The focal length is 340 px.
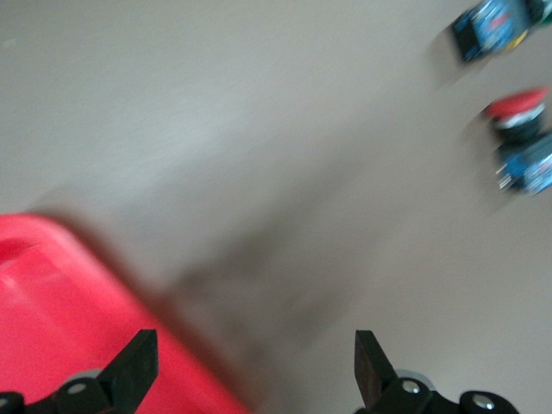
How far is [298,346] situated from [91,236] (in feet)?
0.562

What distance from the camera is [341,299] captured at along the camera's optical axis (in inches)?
10.49

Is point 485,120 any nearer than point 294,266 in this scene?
No

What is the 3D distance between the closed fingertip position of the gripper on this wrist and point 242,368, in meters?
0.108

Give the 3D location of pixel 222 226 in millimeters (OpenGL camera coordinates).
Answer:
(-40, -11, -241)

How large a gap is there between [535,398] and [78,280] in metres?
0.409

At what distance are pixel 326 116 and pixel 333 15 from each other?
0.073 metres

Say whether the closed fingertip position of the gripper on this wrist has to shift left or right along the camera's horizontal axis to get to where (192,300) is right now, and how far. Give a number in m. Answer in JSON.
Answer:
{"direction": "left", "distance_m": 0.052}

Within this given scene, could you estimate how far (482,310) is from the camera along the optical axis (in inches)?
11.68

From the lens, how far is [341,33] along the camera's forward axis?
24.6cm

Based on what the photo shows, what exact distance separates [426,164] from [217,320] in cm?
20.5

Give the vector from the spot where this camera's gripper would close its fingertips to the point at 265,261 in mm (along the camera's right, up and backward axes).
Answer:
(0, 24, -86)

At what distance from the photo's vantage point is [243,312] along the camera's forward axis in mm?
250

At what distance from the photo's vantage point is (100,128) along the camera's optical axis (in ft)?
0.713

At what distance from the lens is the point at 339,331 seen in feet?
0.881

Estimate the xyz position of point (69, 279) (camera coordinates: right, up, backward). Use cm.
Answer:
(-13.7, -4.5, -21.8)

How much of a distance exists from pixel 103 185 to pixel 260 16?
0.158 metres

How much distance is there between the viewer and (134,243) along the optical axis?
22.8cm

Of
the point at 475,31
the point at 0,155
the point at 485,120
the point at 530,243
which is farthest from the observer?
the point at 530,243

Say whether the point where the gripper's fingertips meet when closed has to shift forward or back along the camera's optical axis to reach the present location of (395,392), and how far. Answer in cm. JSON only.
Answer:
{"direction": "back", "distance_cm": 6.3}

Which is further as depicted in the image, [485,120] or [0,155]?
[485,120]

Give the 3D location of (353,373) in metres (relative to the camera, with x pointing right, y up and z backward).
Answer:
(0.062, -0.134, -0.275)

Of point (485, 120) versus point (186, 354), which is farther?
point (485, 120)

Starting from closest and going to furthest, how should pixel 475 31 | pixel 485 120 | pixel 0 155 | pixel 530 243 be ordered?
pixel 0 155, pixel 475 31, pixel 485 120, pixel 530 243

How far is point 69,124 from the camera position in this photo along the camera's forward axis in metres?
0.213

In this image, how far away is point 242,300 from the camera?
0.249 metres

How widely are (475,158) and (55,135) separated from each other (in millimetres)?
317
